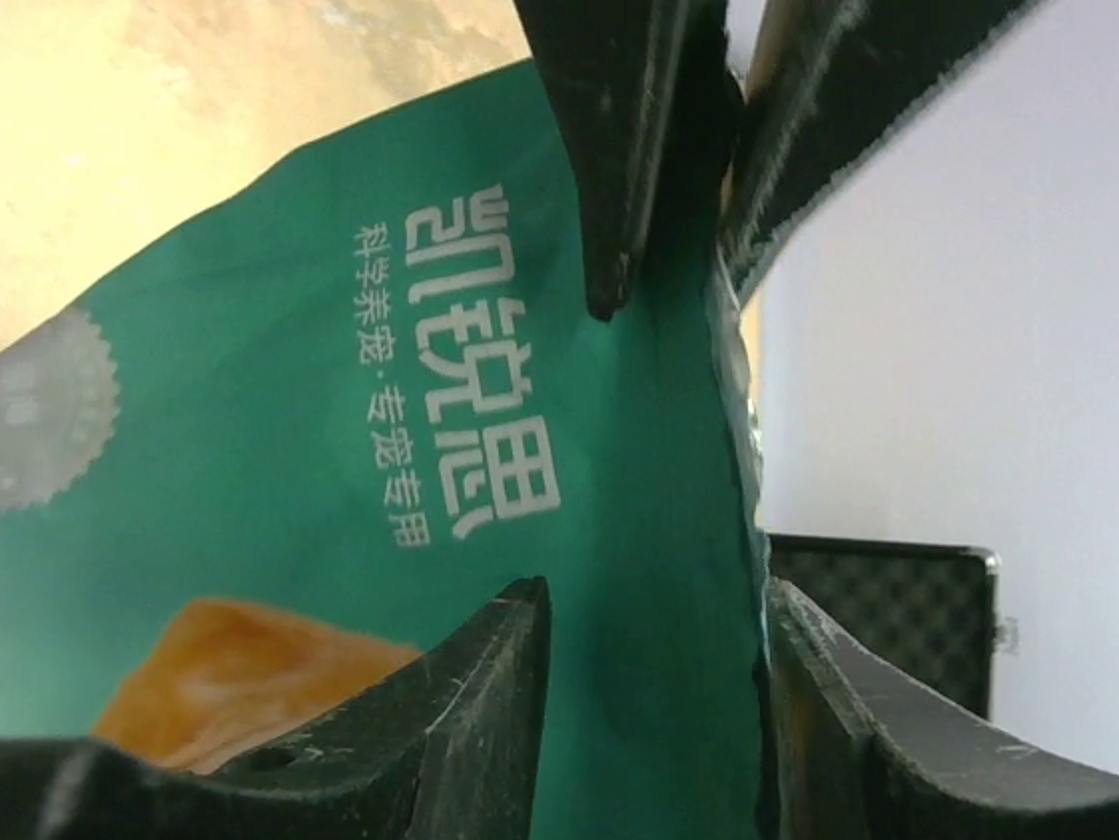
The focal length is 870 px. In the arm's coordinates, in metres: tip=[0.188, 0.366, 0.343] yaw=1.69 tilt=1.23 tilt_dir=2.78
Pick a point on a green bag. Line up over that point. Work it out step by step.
Green bag: at (324, 423)
Spot straight below the gripper: (648, 644)
Error right in the picture ≈ -0.033 m
Error up in the picture ≈ 0.040 m
Picture right, in the arm's axes = (cos(yaw), sin(yaw)) = (cos(1.69), sin(1.69)) = (-0.119, 0.993)
Picture up, in the arm's axes = (-sin(yaw), cos(yaw)) = (-0.993, -0.119)
Move = error right × picture right + error up × picture up = -0.033 × (-0.119, 0.993) + 0.040 × (-0.993, -0.119) = (-0.036, -0.038) m
Target = tip + move = (0.188, 0.366) + (-0.036, -0.038) = (0.152, 0.328) m
Length of the move = √((-0.036)² + (-0.038)²) = 0.052 m
Lined up to begin with (within 0.02 m)? 0.052 ≥ 0.02, so no
